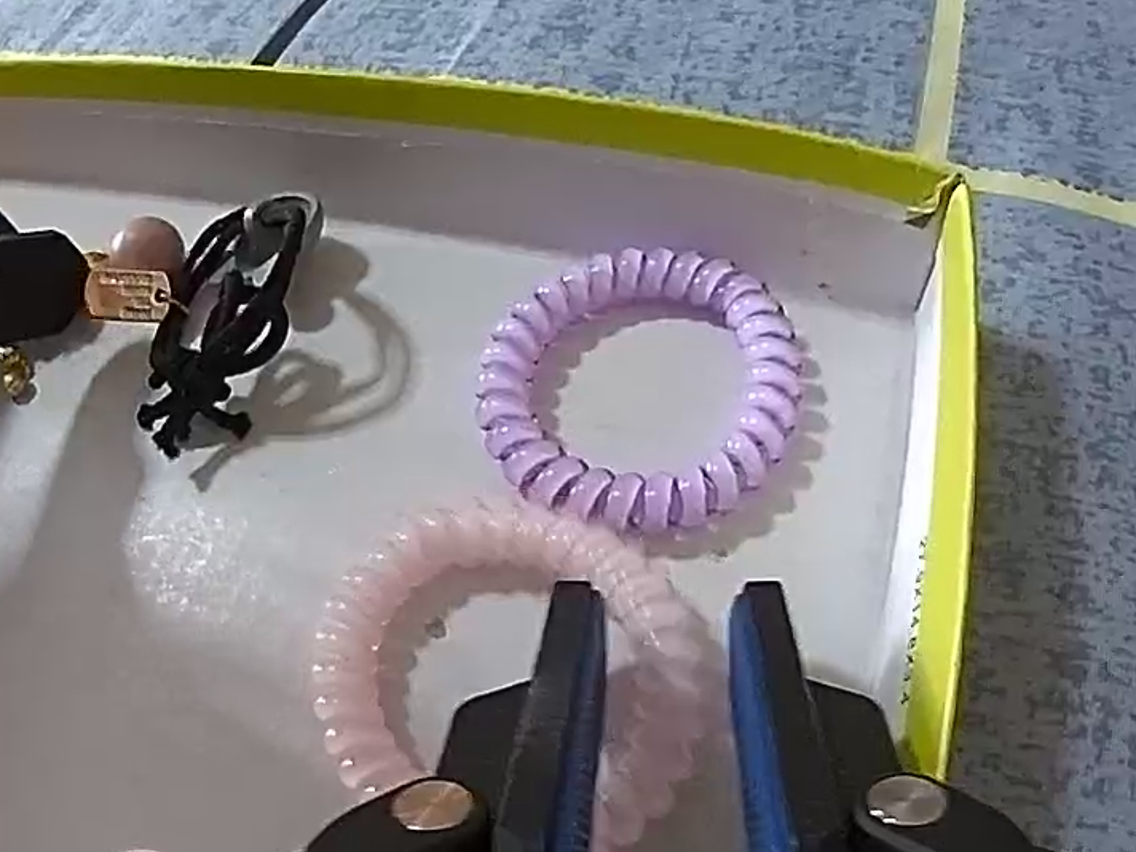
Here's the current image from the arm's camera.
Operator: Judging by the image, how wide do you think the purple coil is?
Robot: 5.0 centimetres
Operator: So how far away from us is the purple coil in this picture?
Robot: 16.4 centimetres
